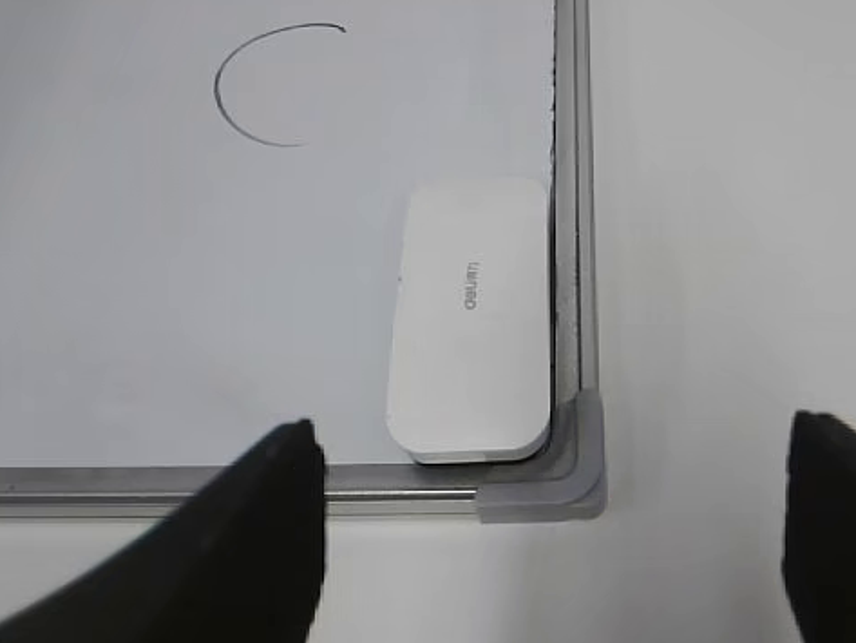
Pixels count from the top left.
Lining my fingers up with the eraser seen at x=467, y=321 takes a sideways move of 30 mm to the left.
Distance from the fingertips to the corner cap seen at x=560, y=473: 217 mm.
